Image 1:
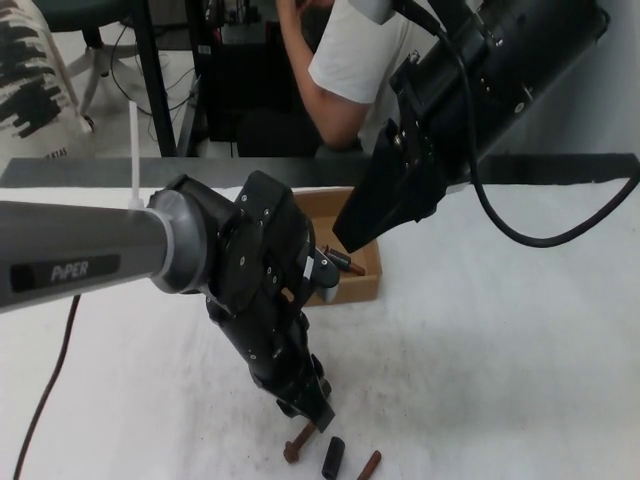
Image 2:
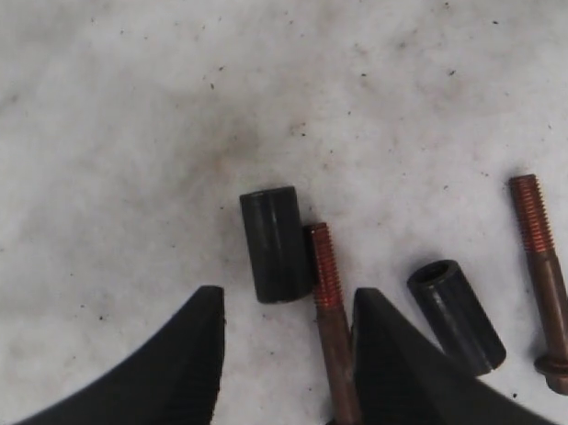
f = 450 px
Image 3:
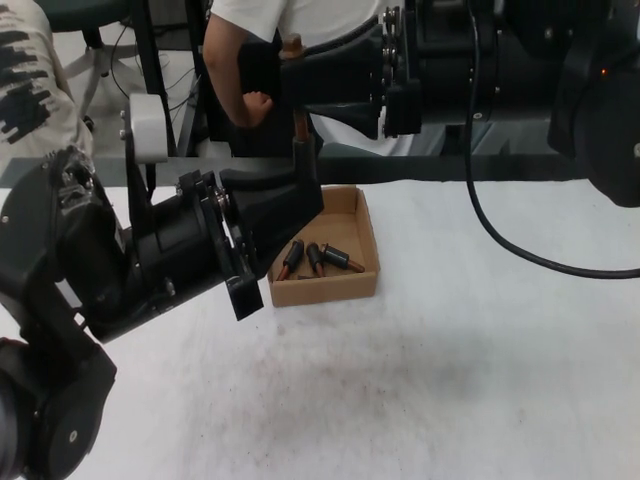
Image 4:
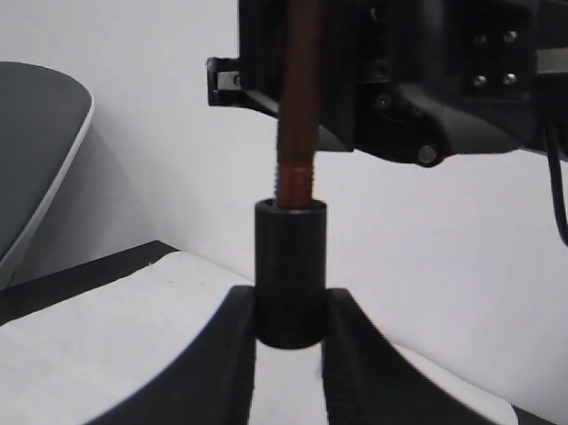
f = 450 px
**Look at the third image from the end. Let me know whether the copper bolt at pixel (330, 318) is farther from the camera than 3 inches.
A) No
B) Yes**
B)

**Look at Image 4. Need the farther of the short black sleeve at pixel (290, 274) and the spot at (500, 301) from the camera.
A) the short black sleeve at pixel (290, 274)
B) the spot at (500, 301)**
B)

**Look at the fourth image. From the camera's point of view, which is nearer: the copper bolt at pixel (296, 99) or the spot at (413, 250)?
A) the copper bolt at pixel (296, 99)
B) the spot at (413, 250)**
A)

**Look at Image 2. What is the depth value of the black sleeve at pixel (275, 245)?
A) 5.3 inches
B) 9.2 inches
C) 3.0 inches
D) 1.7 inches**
A)

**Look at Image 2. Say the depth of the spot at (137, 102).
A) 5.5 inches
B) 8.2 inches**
A)

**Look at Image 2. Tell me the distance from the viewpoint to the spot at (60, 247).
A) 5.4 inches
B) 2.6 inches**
A)

